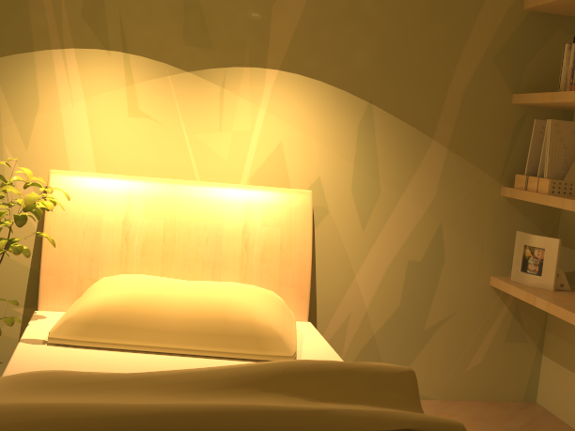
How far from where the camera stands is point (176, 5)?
328 cm

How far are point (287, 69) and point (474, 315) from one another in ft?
4.46

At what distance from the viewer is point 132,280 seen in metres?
2.93

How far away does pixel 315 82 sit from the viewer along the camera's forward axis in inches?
134

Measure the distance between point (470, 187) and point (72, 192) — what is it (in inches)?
64.8

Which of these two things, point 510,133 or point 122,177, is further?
point 510,133

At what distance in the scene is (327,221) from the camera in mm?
3482

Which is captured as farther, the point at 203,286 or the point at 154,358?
the point at 203,286

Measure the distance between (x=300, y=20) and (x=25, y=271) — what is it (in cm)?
147

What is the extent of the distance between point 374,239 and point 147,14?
4.23 ft

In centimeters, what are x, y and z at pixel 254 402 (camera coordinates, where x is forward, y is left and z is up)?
(215, 9, -48)

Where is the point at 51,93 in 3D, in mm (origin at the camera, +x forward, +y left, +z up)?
(3234, 895, 463)

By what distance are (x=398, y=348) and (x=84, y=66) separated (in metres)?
1.75

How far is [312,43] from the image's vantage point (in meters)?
3.39

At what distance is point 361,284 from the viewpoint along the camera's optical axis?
3.54 metres

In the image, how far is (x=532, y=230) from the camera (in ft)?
12.0

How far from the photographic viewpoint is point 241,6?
10.9ft

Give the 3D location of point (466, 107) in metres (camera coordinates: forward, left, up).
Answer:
(3.53, -0.76, 0.46)

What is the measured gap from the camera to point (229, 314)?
2.73 metres

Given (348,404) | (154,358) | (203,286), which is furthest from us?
(203,286)

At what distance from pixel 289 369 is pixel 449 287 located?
5.14ft

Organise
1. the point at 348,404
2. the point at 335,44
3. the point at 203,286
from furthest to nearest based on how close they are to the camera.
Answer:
the point at 335,44 > the point at 203,286 > the point at 348,404

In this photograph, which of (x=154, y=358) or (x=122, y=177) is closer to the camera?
(x=154, y=358)
